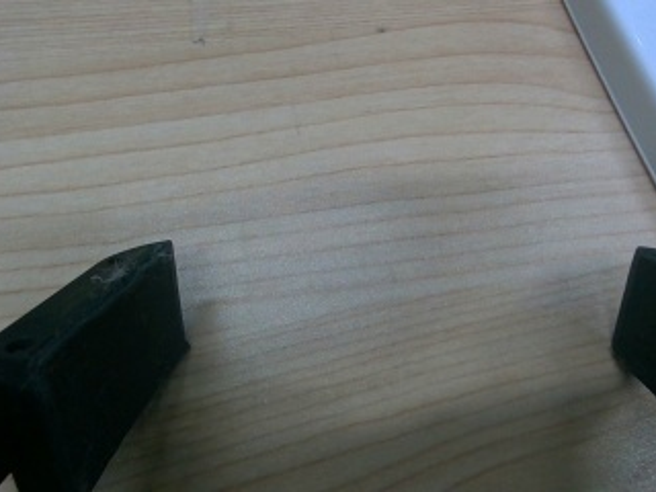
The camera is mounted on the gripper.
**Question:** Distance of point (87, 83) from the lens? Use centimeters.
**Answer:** 13.2

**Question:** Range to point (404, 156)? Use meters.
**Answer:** 0.115

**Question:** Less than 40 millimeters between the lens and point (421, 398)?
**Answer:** No

